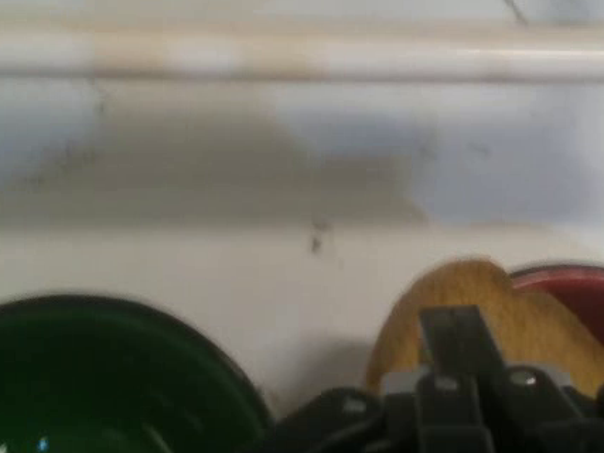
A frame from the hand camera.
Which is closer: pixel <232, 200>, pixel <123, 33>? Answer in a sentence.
Pixel <123, 33> is the nearer one.
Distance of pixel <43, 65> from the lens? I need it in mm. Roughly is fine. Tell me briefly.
Depth: 266 mm.
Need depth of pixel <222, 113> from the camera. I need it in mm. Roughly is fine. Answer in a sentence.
That's 399 mm.
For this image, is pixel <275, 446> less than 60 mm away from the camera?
No.
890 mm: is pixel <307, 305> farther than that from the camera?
No.
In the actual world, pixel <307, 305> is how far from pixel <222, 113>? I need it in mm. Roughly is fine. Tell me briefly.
100 mm
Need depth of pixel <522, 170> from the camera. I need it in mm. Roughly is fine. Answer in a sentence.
The depth is 410 mm.
